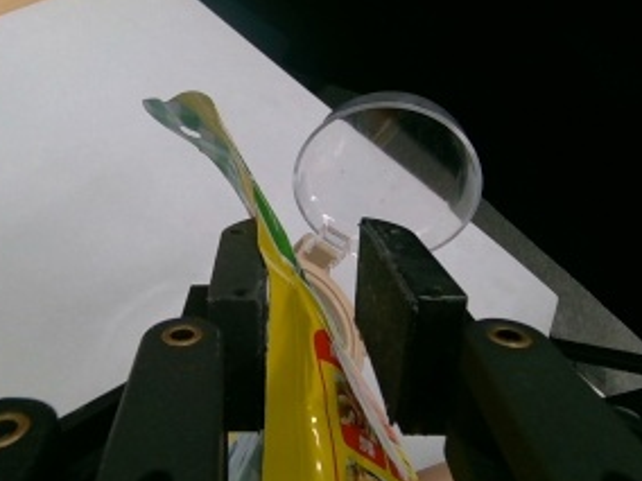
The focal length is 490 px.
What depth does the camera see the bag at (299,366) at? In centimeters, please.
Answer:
8.4 cm
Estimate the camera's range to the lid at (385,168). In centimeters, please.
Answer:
22.6 cm
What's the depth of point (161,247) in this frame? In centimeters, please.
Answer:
31.6 cm
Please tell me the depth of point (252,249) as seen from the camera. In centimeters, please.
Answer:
9.9 cm
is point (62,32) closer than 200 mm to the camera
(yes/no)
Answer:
no
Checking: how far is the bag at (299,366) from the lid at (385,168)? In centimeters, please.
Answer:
15.6 cm
